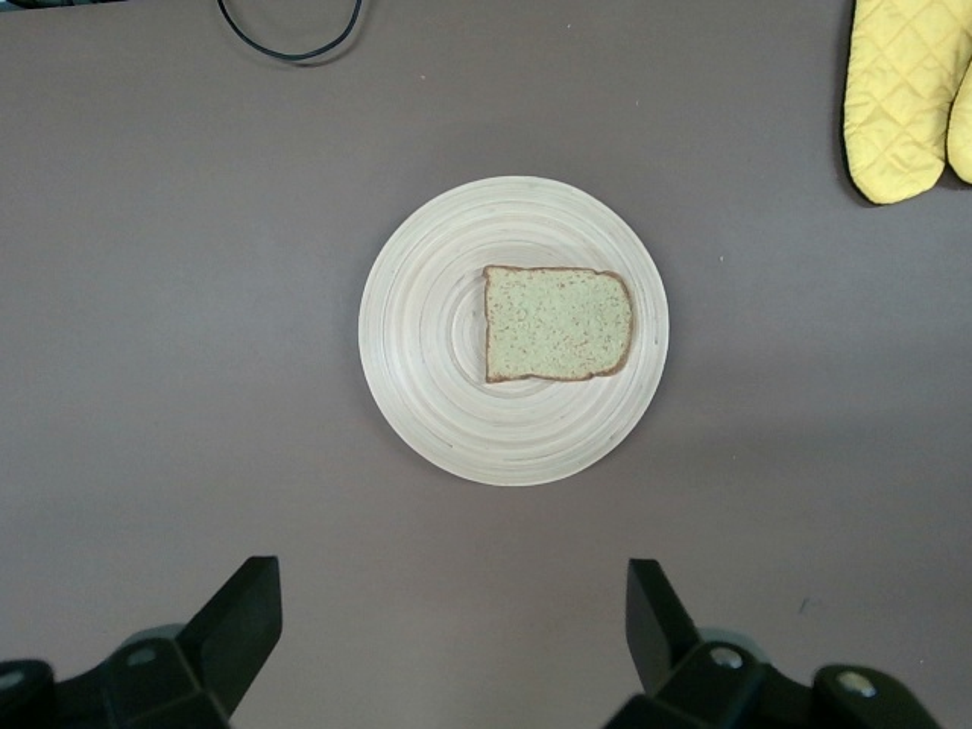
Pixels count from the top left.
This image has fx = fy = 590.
For 'the gripper does not have the brown crust on its ___ side' to be accurate in the camera view, which word goes in the blank, right or left? left
If a tool sits on the right side of the brown crust in the camera's view and pushes it sideways, will the brown crust move away from the gripper? no
